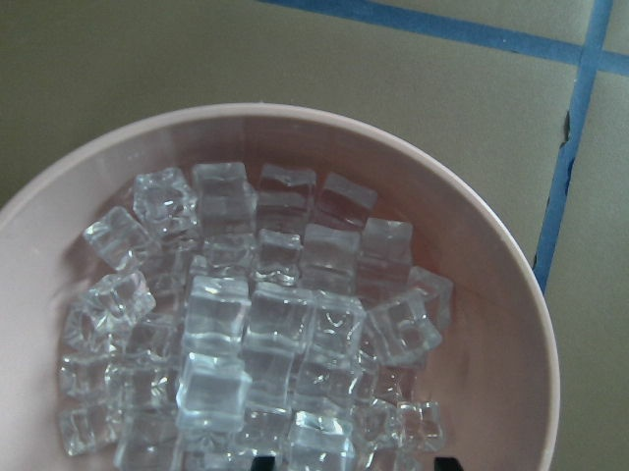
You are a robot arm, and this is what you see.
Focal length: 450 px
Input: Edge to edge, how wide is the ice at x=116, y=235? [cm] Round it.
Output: 2cm
